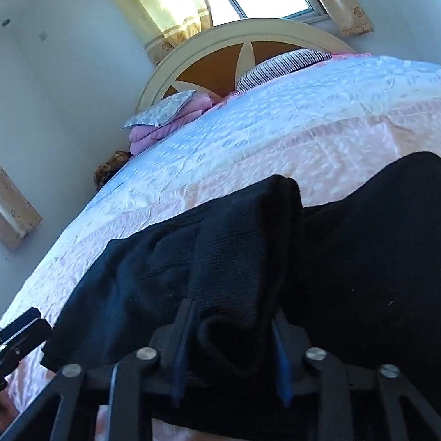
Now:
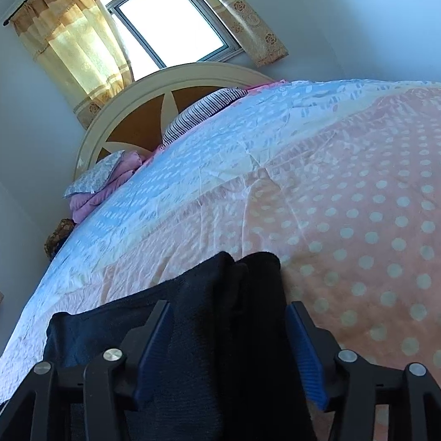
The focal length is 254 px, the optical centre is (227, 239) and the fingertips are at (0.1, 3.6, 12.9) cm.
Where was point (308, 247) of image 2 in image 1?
out of view
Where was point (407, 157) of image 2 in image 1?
out of view
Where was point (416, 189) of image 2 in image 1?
out of view
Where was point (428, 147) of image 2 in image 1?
out of view
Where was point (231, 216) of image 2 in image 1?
[364, 146]
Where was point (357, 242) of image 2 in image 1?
out of view
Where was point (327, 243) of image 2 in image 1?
out of view
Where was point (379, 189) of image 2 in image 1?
out of view
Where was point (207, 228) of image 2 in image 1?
[335, 152]
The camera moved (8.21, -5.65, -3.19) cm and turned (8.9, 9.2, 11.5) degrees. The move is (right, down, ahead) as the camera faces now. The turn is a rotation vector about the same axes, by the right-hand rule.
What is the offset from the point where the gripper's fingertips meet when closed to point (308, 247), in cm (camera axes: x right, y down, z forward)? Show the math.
Match in image 1: out of view, so can't triangulate
Estimated depth ≈ 17.4 cm
Right of the camera ≈ 5.8 cm
Down from the camera ≈ 0.6 cm
Offset = (right, down, depth) - fingertips = (5.8, 0.6, 17.4) - (0.1, 3.6, 12.9) = (5.7, -3.0, 4.5) cm
Would closing now pinch that exact spot? no
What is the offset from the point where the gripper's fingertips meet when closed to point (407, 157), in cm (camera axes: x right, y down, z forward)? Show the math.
Match in image 1: out of view, so can't triangulate
Estimated depth ≈ 17.9 cm
Right of the camera ≈ 16.3 cm
Down from the camera ≈ -7.4 cm
Offset = (right, down, depth) - fingertips = (16.3, -7.4, 17.9) - (0.1, 3.6, 12.9) = (16.2, -11.0, 5.0) cm
Would closing now pinch that exact spot? no
